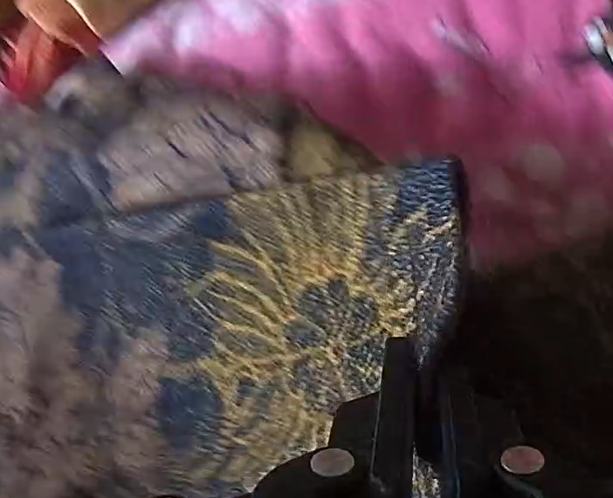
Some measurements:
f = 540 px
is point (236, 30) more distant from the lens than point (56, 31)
No
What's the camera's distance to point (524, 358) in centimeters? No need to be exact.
Maybe 14 cm.
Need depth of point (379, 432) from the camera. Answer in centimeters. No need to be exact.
Roughly 9 cm from the viewpoint.
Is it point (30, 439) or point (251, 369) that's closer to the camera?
Point (251, 369) is closer to the camera.
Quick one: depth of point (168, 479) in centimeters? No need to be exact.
17 cm or so.
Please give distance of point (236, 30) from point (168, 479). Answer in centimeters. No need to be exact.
I'd say 18 cm.
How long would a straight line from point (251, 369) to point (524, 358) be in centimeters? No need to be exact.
It comes to 8 cm.
